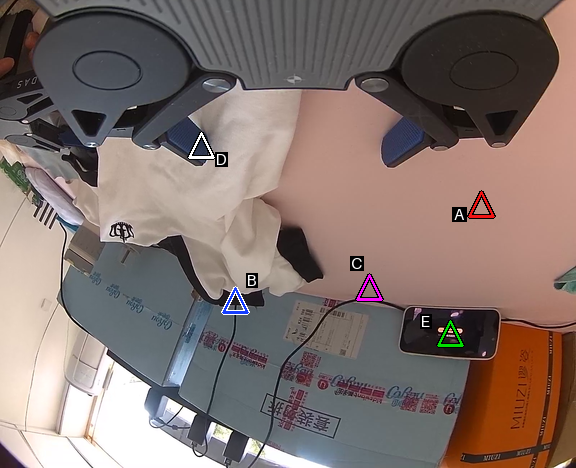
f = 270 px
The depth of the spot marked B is 370 mm.
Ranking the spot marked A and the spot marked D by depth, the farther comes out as the spot marked A.
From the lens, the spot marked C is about 351 mm away.
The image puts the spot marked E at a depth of 312 mm.
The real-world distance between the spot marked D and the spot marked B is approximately 283 mm.
